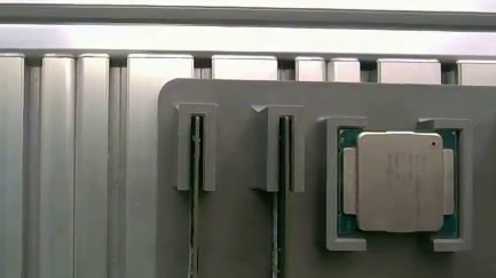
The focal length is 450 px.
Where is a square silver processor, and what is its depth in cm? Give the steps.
Position in the image: (399, 163)
Endpoints: (400, 132), (400, 232)
Size in the image = 232 - 132 = 100 px
Physical size ≈ 4.3 cm
Distance from the camera = focal length · physical size / size in the image = 450 · 4.3 / 100 = 19.4 cm
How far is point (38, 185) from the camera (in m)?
0.212
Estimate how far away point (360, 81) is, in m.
0.217
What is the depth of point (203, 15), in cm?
21.9
